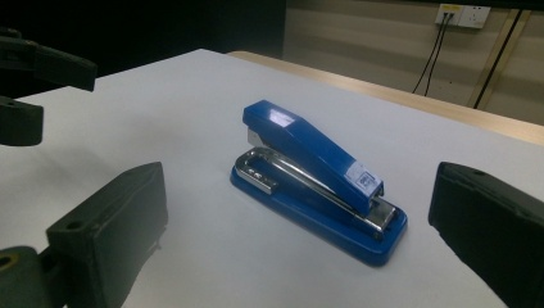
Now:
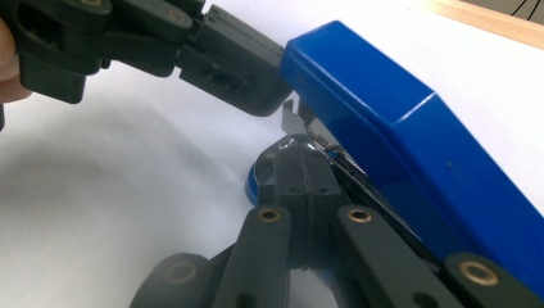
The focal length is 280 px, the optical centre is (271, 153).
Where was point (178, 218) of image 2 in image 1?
[193, 197]
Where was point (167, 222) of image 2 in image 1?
[187, 200]
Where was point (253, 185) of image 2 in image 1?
[235, 175]
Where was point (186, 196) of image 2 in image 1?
[196, 187]
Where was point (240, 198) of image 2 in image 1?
[228, 185]
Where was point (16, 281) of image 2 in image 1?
hidden
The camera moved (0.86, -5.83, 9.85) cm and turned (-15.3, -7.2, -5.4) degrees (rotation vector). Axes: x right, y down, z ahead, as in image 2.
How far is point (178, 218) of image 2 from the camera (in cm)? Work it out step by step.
In image 1: (193, 197)
Lens distortion: small
With the camera's turn undone = (193, 197) rotated by (15.3, 7.2, 5.4) degrees = (230, 116)
Disparity in y = 116 - 218 = -102 px
Pixels from centre = 116 - 153 = -37 px
Depth = (focal length * move down - pixels from centre * move ahead) / disparity = (280 * (-5.83) - (-37) * 9.85) / (-102) = (-1632.4 - (-364.45)) / (-102) = -1267.95 / (-102) = 12.4 cm
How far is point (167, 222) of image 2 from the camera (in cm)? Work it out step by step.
In image 1: (187, 200)
Lens distortion: small
With the camera's turn undone = (187, 200) rotated by (15.3, 7.2, 5.4) degrees = (224, 118)
Disparity in y = 118 - 222 = -104 px
Pixels from centre = 118 - 153 = -35 px
Depth = (focal length * move down - pixels from centre * move ahead) / disparity = (280 * (-5.83) - (-35) * 9.85) / (-104) = (-1632.4 - (-344.75)) / (-104) = -1287.65 / (-104) = 12.4 cm
